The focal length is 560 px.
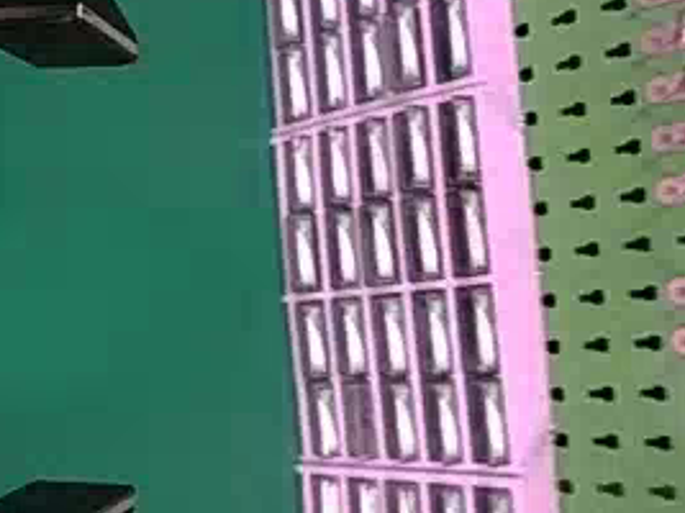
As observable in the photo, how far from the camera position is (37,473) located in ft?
1.17

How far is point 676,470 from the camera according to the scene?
498 millimetres

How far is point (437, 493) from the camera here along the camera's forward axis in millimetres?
473

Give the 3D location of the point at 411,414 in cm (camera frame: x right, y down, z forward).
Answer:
(6.3, 14.2, 49.0)

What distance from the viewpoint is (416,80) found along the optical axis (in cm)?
48.6

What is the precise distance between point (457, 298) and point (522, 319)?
80mm

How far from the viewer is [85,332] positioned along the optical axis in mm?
393

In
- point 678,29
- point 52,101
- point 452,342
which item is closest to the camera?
point 52,101

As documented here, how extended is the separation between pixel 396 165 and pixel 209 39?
0.20 m

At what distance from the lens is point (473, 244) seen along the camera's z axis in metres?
0.46

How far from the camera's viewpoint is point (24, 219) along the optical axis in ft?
1.21

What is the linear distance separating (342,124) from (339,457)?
0.32 metres

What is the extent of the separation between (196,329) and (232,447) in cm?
10.8

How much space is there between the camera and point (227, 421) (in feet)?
1.59

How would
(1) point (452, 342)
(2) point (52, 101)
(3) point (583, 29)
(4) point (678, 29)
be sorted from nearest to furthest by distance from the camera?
(2) point (52, 101) → (1) point (452, 342) → (4) point (678, 29) → (3) point (583, 29)

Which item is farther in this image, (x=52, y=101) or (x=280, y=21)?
(x=280, y=21)

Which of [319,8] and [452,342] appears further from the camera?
[319,8]

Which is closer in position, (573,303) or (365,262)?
(365,262)

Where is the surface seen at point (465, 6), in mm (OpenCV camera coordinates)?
(106, -214, 470)

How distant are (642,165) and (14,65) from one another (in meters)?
0.53

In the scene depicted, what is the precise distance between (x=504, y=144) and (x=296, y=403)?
1.064ft

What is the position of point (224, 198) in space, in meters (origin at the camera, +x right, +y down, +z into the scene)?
(-0.104, -0.051, 0.514)

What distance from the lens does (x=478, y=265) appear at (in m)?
0.46
